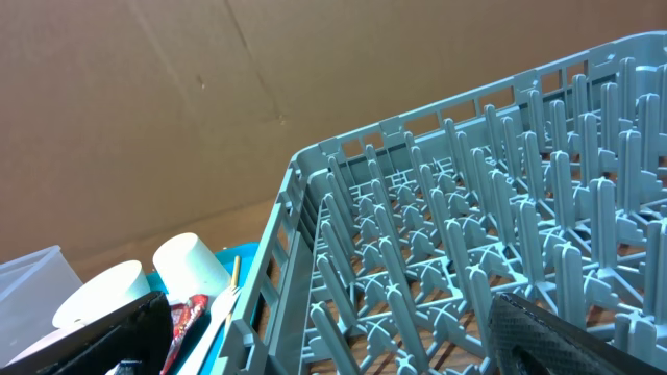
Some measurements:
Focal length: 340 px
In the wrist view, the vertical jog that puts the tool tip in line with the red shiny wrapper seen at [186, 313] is 0.220 metres down.
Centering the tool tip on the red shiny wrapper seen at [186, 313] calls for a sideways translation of 0.166 metres left.
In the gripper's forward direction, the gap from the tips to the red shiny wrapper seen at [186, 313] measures 0.216 metres.
